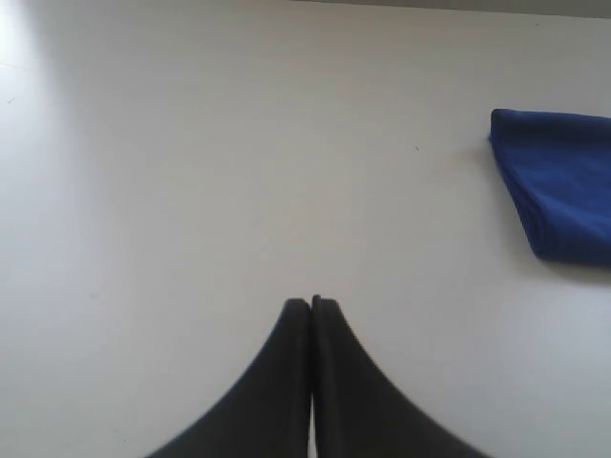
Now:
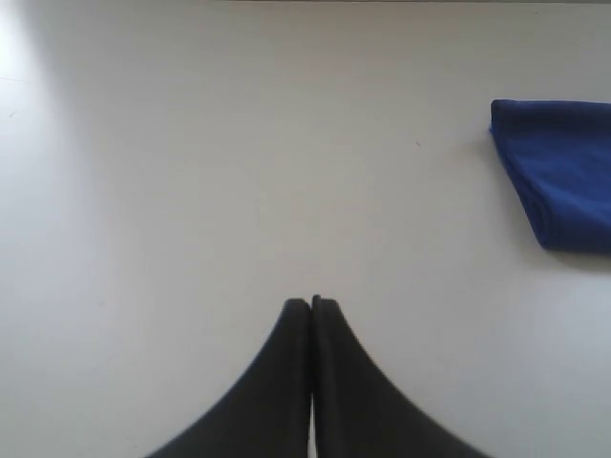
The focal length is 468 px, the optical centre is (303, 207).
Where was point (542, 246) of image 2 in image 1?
[537, 256]
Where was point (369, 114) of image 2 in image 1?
[369, 117]
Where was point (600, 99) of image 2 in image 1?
[598, 113]
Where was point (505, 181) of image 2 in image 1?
[502, 190]
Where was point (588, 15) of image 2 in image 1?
[588, 29]
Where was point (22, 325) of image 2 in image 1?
[12, 314]
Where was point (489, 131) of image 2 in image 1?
[487, 139]
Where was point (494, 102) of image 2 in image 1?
[494, 111]
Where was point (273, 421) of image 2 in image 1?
on the gripper
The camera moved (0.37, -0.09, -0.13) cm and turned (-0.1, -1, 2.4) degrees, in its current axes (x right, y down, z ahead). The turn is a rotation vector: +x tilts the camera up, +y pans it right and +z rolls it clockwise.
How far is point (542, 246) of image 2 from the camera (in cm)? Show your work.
In image 1: (537, 256)
Lens distortion: small
Corrected for the turn = (537, 256) rotated by (0.1, 1, -2.4) degrees = (549, 246)
Shift in x = 549 - 542 = 7 px, too small to triangulate
Estimated depth ≈ 31.3 cm
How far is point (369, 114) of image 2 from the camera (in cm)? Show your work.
In image 1: (369, 117)
Lens distortion: small
Corrected for the turn = (369, 117) rotated by (0.1, 1, -2.4) degrees = (374, 113)
Shift in x = 374 - 369 = 5 px, too small to triangulate
Estimated depth ≈ 43.2 cm
